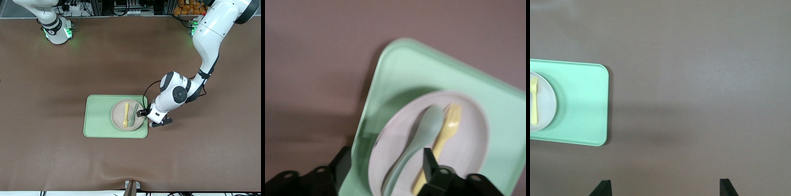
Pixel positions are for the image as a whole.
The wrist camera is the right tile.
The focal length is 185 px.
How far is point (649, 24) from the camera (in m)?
0.550
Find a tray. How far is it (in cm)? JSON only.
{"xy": [582, 109], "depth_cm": 60.0}
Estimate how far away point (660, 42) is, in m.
0.555
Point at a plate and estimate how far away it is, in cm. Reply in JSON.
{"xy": [546, 101], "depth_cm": 59.6}
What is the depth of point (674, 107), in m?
0.579
